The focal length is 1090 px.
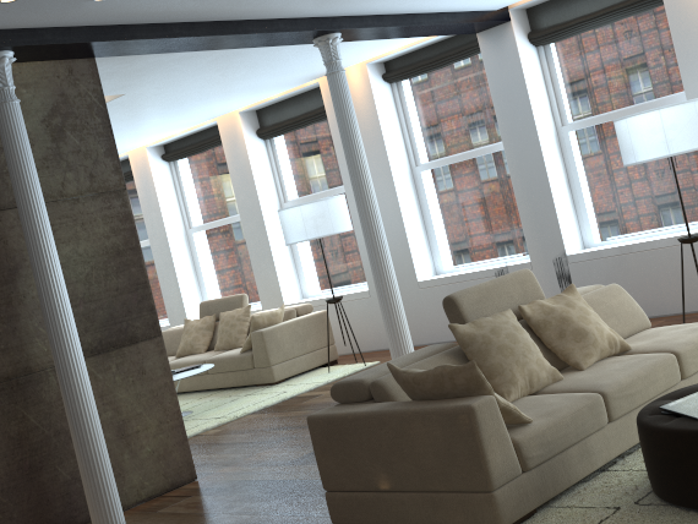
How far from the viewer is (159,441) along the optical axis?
23.2ft

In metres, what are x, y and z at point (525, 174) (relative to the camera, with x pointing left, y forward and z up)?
(-1.65, 10.27, 0.82)

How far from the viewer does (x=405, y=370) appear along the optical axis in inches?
192

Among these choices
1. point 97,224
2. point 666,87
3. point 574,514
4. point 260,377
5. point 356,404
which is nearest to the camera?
point 574,514

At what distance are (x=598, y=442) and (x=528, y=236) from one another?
5.34 meters

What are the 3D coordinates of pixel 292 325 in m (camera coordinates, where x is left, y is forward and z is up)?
(0.59, 11.21, -0.65)

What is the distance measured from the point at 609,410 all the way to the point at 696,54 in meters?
4.71

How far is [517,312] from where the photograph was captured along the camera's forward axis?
6.06 metres

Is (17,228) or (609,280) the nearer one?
(17,228)

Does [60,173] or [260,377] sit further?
[260,377]

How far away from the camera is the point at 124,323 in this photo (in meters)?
6.99

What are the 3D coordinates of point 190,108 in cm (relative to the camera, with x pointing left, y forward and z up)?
(167, 1132, 161)

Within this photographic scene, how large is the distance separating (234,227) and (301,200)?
127 centimetres

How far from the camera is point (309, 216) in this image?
10577mm

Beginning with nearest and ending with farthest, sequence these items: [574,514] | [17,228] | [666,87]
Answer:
1. [574,514]
2. [17,228]
3. [666,87]

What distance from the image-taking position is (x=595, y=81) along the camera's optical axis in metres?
10.0

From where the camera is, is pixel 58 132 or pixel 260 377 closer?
pixel 58 132

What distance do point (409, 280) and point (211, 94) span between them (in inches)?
111

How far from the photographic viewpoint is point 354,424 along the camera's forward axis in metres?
4.98

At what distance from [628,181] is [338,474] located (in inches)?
227

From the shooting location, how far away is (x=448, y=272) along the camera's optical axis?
452 inches

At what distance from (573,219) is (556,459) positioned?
5682 millimetres

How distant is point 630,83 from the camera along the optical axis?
32.2ft
